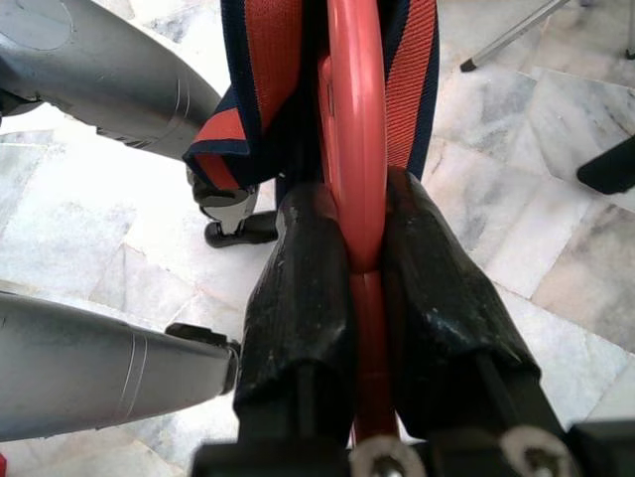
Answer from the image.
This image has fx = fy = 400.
(1) Tell me how far into the scene the spot at pixel (601, 246) sits, measured from the camera. Answer in a sentence.
Solution: The distance from the camera to the spot at pixel (601, 246) is 0.878 meters.
(2) Please determine how far apart the spot at pixel (107, 82) and the spot at pixel (185, 359) are. Reply in plain English.
Solution: Straight-line distance, the spot at pixel (107, 82) to the spot at pixel (185, 359): 0.258 meters.
(3) Distance, the spot at pixel (334, 65) to the spot at pixel (68, 369)? Answer in a sentence.
Solution: A string stretched from the spot at pixel (334, 65) to the spot at pixel (68, 369) would measure 0.319 meters.
